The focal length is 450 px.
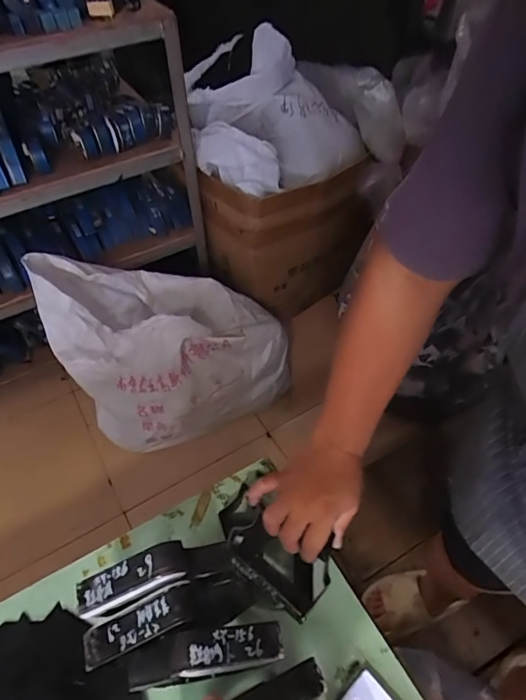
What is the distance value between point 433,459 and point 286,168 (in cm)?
93.4

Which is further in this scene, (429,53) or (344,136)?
(344,136)

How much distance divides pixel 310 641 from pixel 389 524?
758mm

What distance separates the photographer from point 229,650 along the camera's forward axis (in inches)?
16.44

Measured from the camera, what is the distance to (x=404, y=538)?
1.156 meters

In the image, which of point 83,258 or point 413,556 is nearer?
point 413,556

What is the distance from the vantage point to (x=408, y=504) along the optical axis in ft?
3.979

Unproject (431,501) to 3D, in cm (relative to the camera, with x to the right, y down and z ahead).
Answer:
(45.2, 40.5, 120.6)

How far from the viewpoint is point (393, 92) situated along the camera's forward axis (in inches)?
49.02

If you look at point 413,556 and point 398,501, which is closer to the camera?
point 413,556

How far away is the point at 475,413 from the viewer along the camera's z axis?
130.3 cm

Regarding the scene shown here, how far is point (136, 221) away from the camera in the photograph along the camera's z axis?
1372 millimetres

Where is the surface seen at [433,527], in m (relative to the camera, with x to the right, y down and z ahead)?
(0.437, 0.458, 1.155)

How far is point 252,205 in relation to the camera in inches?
49.07

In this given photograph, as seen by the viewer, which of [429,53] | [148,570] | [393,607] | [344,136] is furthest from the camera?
[344,136]

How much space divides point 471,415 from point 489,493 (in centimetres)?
83.9

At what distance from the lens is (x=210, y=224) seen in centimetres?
145.9

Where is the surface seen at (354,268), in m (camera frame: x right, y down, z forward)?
(0.221, -0.197, 1.093)

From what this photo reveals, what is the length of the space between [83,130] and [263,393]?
34.24 inches

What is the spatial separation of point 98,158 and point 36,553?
1069mm

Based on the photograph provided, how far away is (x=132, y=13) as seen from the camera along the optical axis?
0.927m

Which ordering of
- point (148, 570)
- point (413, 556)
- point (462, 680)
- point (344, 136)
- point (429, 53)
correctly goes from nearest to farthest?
point (148, 570)
point (462, 680)
point (413, 556)
point (429, 53)
point (344, 136)

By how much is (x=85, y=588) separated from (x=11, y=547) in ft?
3.188
